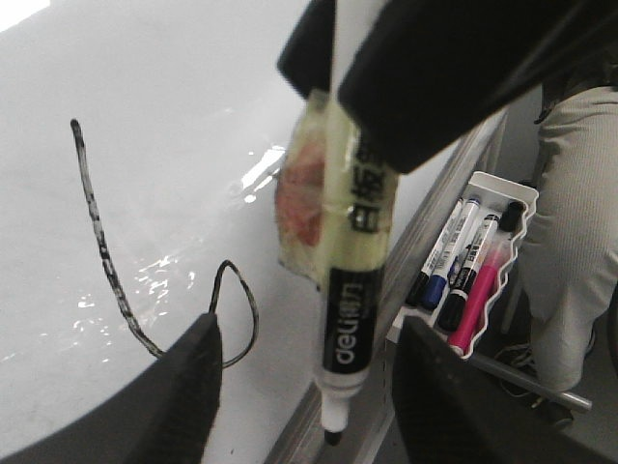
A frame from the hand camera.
### What's the camera's distance to the marker at [351, 319] in centimeters? Number only.
9.9

### What's the camera's distance to the white tray at [501, 193] in centimeters? Number only.
53.4

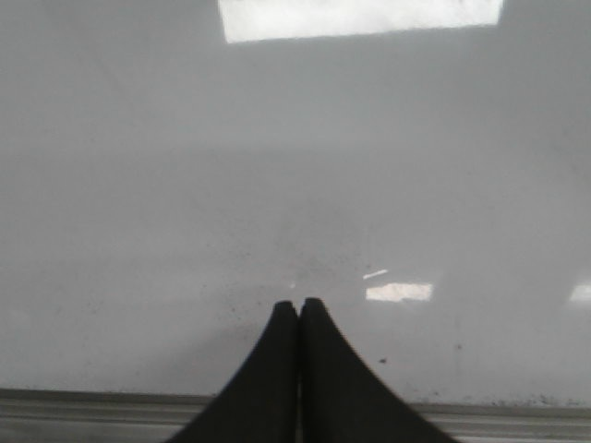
### What's the camera's distance to the strip at [93, 401] in centimeters? Number only.
14.6

### What's the camera's distance to the spot at [317, 40] in centimeters? Number only.
15.4

